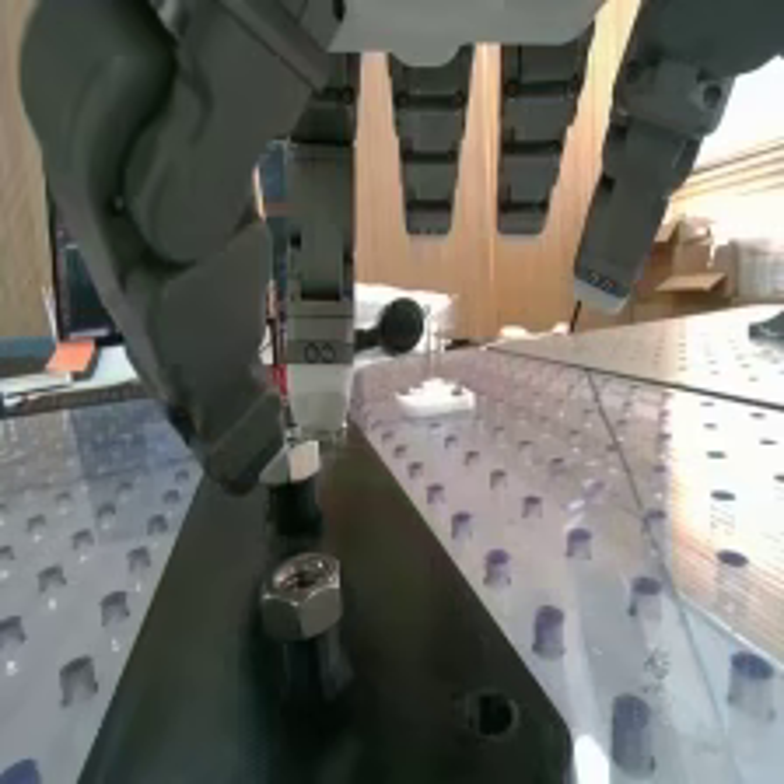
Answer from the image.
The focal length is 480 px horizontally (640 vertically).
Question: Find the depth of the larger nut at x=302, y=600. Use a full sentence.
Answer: Relative to the camera, the larger nut at x=302, y=600 sits at a depth of 7.7 centimeters.

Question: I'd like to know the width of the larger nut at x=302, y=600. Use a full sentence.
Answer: The larger nut at x=302, y=600 is roughly 1.3 centimeters across.

